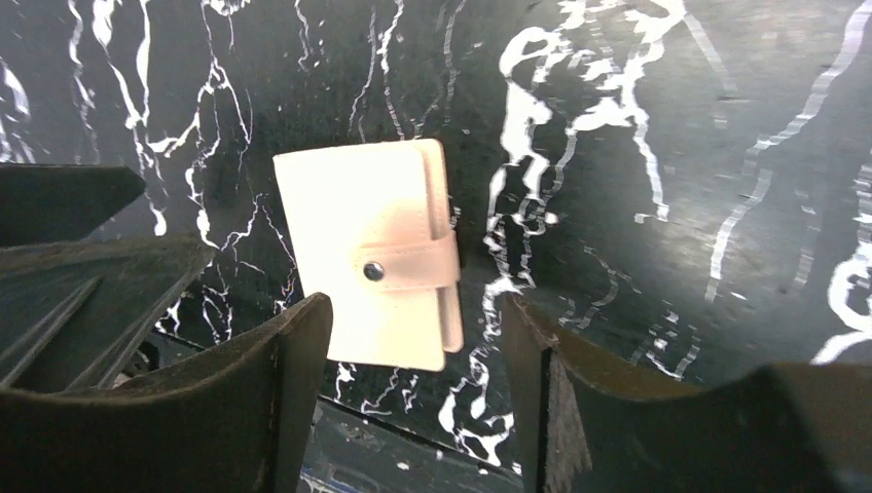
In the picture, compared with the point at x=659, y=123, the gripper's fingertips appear lower.
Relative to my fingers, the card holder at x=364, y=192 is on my left.
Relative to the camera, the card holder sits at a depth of 19 cm.
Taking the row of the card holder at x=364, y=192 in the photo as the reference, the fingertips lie below it.
